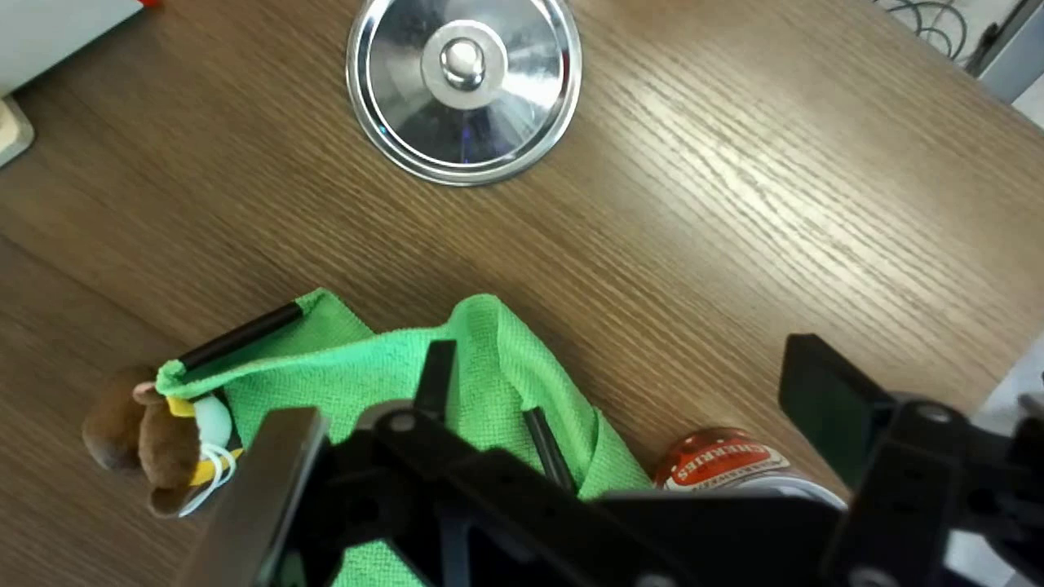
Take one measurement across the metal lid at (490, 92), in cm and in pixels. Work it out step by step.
Real span ≈ 10.3 cm
Edge pixels: (349, 92), (578, 92)
Span in the image = 578 - 349 = 229 px
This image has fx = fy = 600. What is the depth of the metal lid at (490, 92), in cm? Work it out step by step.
Distance = focal length · real span / span in the image = 600 · 10.3 / 229 = 27.0 cm
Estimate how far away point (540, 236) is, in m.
0.277
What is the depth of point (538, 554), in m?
0.079
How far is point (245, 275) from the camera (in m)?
0.276
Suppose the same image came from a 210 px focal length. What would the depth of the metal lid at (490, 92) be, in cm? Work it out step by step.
Distance = focal length · real span / span in the image = 210 · 10.3 / 229 = 9.4 cm
